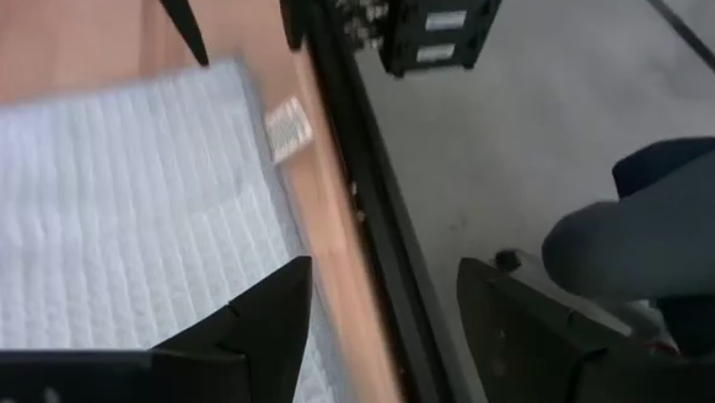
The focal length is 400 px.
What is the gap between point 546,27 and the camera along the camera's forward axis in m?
1.492

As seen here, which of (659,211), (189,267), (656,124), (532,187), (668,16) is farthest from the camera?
(668,16)

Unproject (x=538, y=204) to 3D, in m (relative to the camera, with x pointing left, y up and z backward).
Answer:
(-0.501, -0.009, -1.104)

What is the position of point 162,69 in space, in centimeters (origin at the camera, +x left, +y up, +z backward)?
(11.4, 7.7, -23.1)

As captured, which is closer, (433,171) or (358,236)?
(358,236)

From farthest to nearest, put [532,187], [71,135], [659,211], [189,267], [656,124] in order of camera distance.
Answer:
[656,124], [532,187], [659,211], [71,135], [189,267]

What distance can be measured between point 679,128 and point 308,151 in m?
1.525

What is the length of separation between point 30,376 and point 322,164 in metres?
0.176

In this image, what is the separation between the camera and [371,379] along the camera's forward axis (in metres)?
0.156

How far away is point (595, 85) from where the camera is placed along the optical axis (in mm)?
1355

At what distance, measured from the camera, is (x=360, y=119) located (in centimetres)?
22.1

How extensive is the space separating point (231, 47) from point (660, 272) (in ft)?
1.840

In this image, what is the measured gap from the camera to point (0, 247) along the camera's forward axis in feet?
0.560

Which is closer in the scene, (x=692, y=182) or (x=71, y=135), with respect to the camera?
(x=71, y=135)

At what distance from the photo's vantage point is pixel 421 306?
0.561 feet

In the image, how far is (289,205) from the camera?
0.630ft

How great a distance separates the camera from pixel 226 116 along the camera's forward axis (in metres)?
0.216

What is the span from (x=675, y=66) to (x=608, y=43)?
0.776 ft

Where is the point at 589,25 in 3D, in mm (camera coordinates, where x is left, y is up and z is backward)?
(-877, 668, -1519)

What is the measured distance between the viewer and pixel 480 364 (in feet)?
0.295

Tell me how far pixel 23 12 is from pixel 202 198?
18.6 cm

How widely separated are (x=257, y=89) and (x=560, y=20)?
165.5cm

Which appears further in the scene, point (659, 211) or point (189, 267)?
point (659, 211)
